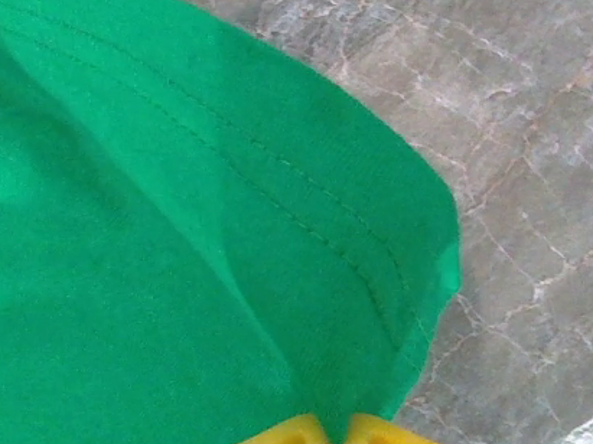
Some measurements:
(1) How far into the scene is the point at 67,378, counting from the camera? (Unit: centimetres)
Solution: 15.1 centimetres
(2) Distance between the point at 42,251 and the point at 286,248 please
(Unit: centimetres)
Solution: 6.4 centimetres
(3) Identify whichever of the point at 458,415 and the point at 286,248 lies farther from the camera.
Solution: The point at 458,415
(4) how far apart the point at 67,378 and the point at 296,261
(Unit: centimetres)
Solution: 6.8 centimetres
